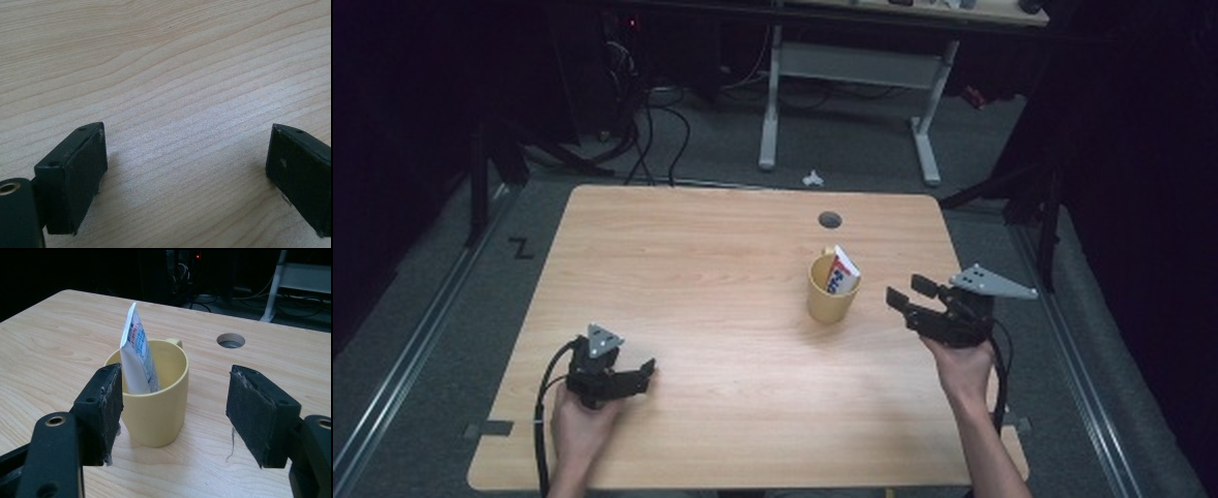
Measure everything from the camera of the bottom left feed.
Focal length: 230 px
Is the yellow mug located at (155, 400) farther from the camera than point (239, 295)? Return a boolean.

False

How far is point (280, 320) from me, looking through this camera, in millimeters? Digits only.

1695

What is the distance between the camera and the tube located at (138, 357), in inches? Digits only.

6.8

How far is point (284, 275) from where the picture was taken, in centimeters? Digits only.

143.4

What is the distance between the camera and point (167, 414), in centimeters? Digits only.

22.2

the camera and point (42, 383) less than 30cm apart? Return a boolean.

False

